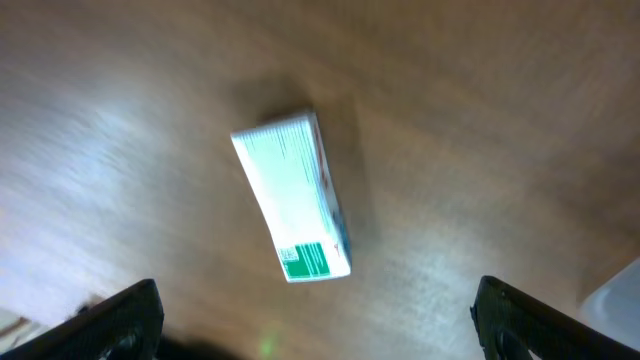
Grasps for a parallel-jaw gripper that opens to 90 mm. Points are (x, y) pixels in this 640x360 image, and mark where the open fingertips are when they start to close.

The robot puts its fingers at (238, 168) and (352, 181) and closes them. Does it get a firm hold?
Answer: Yes

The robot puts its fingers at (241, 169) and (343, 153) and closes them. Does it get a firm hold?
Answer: Yes

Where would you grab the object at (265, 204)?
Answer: [[238, 166], [353, 188]]

